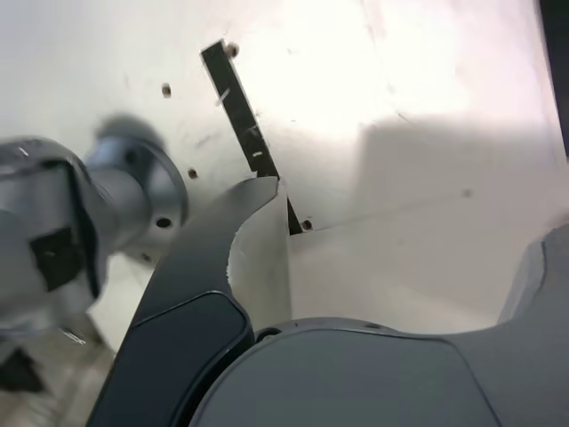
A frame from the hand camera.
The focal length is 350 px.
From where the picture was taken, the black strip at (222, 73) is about twenty-five centimetres away.
